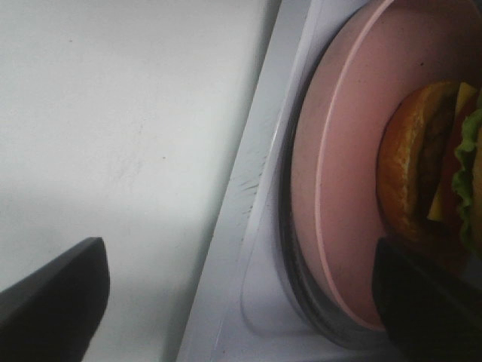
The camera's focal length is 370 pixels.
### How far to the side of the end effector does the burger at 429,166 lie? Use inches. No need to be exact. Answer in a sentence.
Measured left/right from the fingertips, the burger at 429,166 sits 4 in right.

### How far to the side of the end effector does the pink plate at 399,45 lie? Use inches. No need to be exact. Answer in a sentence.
Measured left/right from the fingertips, the pink plate at 399,45 sits 4 in right.

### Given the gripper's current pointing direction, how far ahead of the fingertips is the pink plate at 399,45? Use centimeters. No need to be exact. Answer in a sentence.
In the pointing direction, the distance still to close between the jaws and the pink plate at 399,45 is 15 cm.

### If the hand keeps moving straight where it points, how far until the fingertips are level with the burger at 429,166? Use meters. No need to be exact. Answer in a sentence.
Looking down the gripper's axis, the fingertips are behind the burger at 429,166 by 0.10 m.

